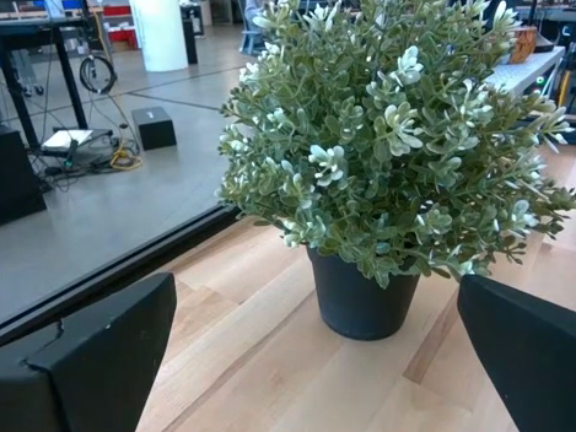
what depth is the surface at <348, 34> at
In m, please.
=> 0.203 metres
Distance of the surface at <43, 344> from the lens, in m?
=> 0.065 metres
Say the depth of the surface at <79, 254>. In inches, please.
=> 84.1 inches
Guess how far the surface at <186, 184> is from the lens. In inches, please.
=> 108.1 inches
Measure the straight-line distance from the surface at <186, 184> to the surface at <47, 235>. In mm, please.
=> 900 millimetres
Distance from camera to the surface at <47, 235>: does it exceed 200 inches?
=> no
